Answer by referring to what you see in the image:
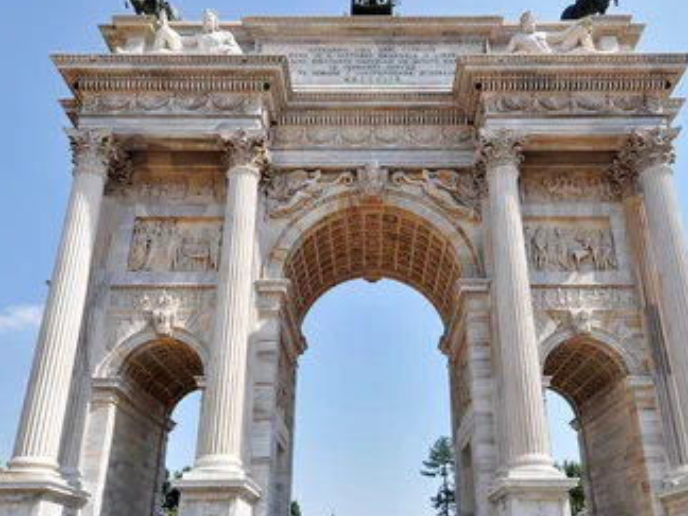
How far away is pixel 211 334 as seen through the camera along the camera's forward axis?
21.1 meters

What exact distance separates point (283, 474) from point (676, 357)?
13670mm

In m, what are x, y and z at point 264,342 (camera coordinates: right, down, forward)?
(-2.61, 2.83, 21.54)

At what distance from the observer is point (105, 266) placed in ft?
74.7

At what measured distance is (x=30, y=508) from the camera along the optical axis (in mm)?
17035

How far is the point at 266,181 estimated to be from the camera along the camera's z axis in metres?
23.9

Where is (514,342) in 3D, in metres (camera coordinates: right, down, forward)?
(5.19, 2.56, 19.21)

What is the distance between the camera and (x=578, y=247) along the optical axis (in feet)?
74.3

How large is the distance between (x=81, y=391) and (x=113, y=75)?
11.0 metres

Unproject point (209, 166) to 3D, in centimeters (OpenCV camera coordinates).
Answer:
(-491, -334, 2437)

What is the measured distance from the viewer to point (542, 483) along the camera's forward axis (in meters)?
16.5

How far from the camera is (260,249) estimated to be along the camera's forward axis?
23056mm

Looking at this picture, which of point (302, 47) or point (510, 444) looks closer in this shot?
point (510, 444)

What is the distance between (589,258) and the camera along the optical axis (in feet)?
73.5

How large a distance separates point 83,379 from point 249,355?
5.28 metres

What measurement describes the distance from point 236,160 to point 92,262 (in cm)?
592

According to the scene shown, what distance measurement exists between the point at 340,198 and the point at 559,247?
8072 millimetres

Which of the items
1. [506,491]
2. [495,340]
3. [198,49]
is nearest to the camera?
[506,491]

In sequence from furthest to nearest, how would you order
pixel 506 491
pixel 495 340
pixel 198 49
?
pixel 198 49, pixel 495 340, pixel 506 491

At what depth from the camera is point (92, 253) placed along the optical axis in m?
22.1

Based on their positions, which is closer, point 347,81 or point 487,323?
point 487,323

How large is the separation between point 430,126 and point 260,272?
8.61 metres

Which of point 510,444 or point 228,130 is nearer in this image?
point 510,444
